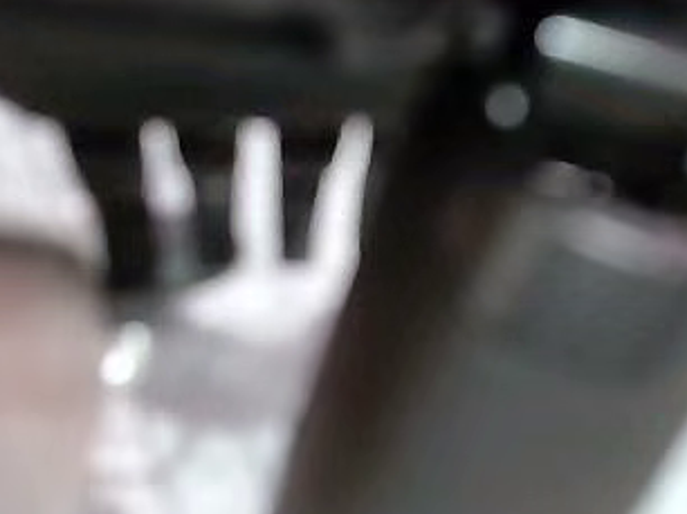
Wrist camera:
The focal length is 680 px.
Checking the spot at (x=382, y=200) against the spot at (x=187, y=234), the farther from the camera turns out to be the spot at (x=187, y=234).
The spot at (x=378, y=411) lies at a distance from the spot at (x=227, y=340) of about 413mm.
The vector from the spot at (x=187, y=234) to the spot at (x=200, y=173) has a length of 16mm.
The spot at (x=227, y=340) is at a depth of 466mm.
